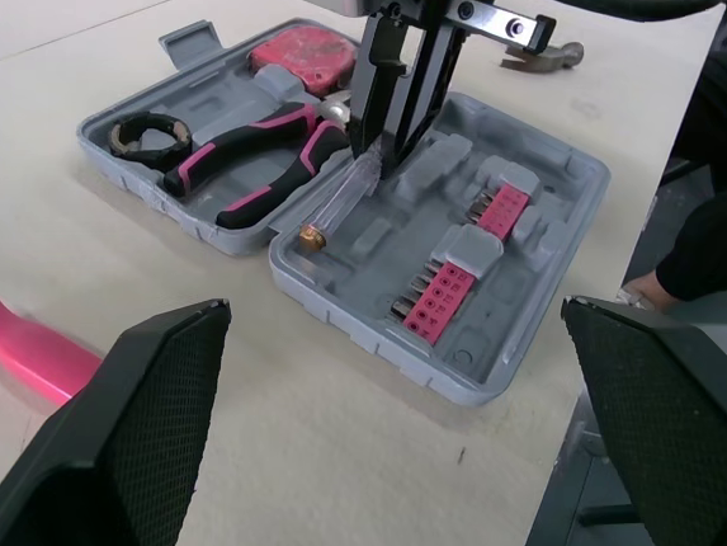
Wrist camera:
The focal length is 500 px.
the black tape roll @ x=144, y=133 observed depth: 10.7 inches.
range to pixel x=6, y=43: 13.1 inches.
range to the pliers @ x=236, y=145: 10.6 inches.
